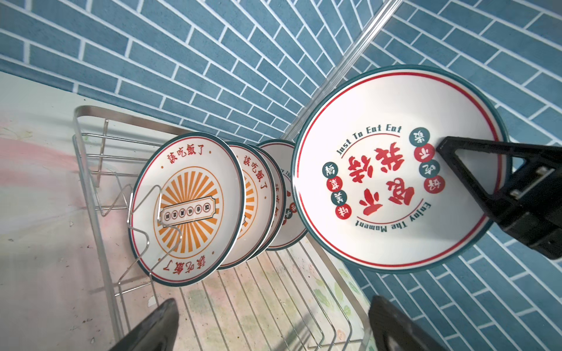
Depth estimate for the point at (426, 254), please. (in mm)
205 millimetres

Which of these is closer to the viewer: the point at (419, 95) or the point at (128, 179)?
the point at (419, 95)

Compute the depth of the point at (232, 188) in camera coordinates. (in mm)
235 millimetres

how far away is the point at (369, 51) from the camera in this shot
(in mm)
676 millimetres

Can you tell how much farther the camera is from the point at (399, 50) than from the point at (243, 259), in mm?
354 millimetres

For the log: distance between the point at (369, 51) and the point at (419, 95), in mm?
624 millimetres

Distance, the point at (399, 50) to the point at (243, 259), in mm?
755 millimetres

